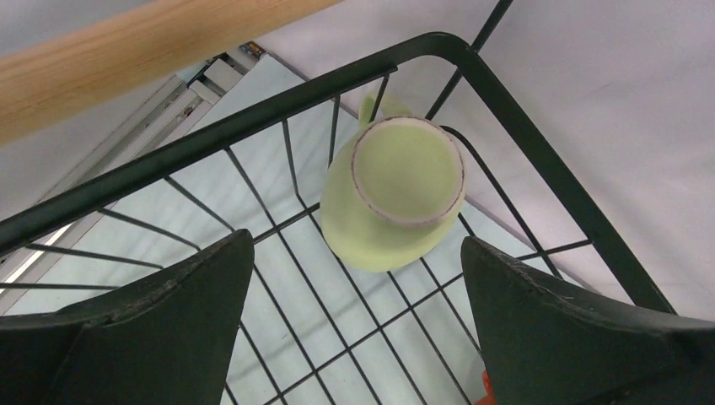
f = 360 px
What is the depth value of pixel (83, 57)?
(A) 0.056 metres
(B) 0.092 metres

(B) 0.092 metres

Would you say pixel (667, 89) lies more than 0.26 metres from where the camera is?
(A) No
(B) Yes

(A) No

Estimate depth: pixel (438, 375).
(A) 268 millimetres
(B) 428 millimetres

(A) 268 millimetres

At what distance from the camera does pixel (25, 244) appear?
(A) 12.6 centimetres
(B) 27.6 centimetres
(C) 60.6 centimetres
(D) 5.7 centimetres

(A) 12.6 centimetres

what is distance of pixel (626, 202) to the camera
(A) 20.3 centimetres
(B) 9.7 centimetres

(A) 20.3 centimetres

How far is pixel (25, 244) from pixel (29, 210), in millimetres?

12 millimetres

